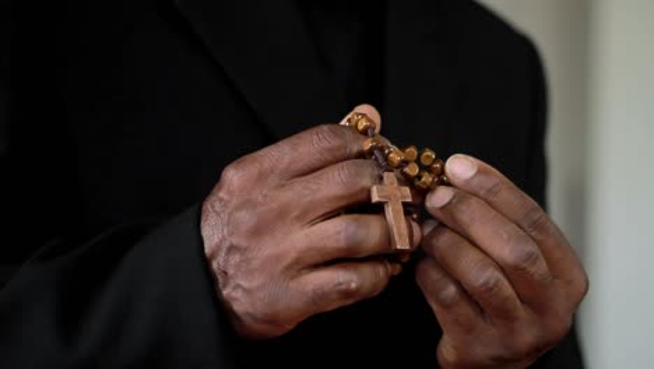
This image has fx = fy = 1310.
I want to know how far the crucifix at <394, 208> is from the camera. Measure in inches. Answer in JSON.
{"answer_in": 25.3}
